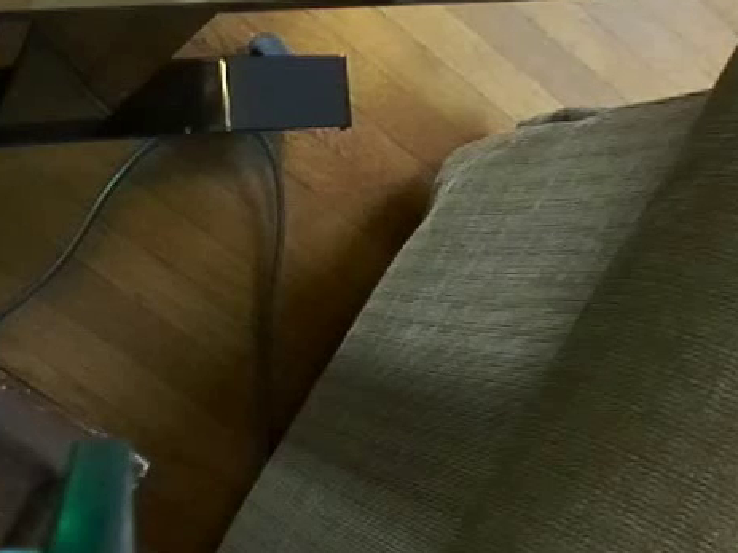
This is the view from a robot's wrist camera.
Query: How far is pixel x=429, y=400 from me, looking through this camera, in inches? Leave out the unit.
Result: 35.9
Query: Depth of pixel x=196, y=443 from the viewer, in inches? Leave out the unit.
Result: 49.5
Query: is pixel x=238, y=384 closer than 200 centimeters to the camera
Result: Yes.
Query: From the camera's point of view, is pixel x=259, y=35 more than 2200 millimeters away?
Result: No.
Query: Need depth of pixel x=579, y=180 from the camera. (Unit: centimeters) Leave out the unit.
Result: 91.1
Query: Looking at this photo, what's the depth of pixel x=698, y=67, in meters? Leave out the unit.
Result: 1.508
